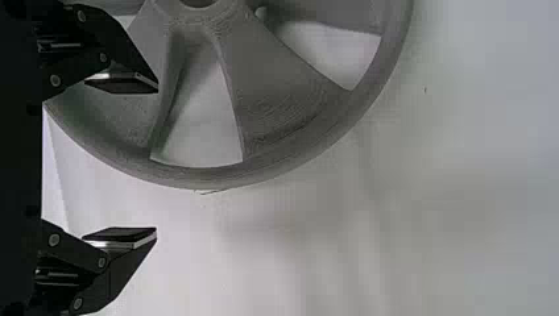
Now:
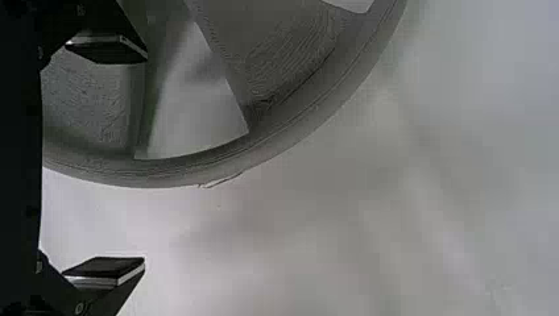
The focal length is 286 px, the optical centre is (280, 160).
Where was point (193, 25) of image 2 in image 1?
[218, 68]
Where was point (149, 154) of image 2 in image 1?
[162, 158]
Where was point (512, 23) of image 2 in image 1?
[464, 119]
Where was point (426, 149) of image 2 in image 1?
[377, 202]
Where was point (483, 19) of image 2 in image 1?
[443, 111]
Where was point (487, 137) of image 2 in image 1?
[426, 203]
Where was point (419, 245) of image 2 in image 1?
[356, 275]
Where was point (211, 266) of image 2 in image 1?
[192, 255]
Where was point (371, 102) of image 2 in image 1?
[343, 155]
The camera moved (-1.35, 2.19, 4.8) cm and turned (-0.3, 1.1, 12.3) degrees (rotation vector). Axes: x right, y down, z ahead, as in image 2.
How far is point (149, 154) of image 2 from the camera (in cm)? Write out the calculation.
In image 1: (162, 158)
Lens distortion: small
Without the rotation = (162, 158) rotated by (0.3, -1.1, -12.3) degrees = (158, 182)
Disparity in y = 182 - 154 = 28 px
Pixels from centre = 182 - 160 = 22 px
Depth = (focal length * move down - pixels from centre * move ahead) / disparity = (286 * 2.19 - 22 * 4.8) / 28 = (626.34 - 105.6) / 28 = 520.74 / 28 = 18.6 cm
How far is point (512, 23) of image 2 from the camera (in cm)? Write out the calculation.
In image 1: (464, 119)
Lens distortion: small
Without the rotation = (464, 119) rotated by (0.3, -1.1, -12.3) degrees = (444, 81)
Disparity in x = 444 - 512 = -68 px
Pixels from centre = 444 - 280 = 164 px
Depth = (focal length * move right - pixels from centre * move ahead) / disparity = (286 * (-1.35) - 164 * 4.8) / (-68) = (-386.1 - 787.2) / (-68) = -1173.3 / (-68) = 17.3 cm
